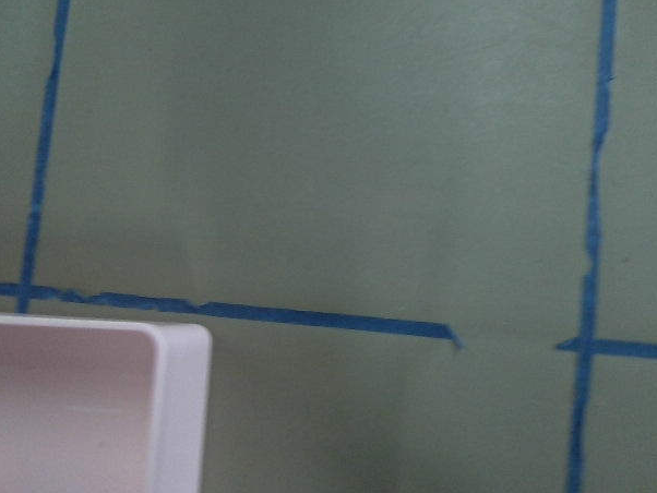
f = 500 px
How far into the scene is the point at column 458, row 65, counting from the camera?
35.6 cm
Is the point at column 106, row 145 out past 30 cm from the camera? Write 1 for yes and 0 for no.
1
Compute the depth of the point at column 238, row 415 in camera coordinates.
35.4 cm
Give the depth of the point at column 446, row 307 relative to the camera.
34.5 cm
Next, the distance between the point at column 458, row 65 and the point at column 286, row 484.
31.6 cm
What's the distance from my viewpoint to the point at column 394, row 88?
35.9 cm
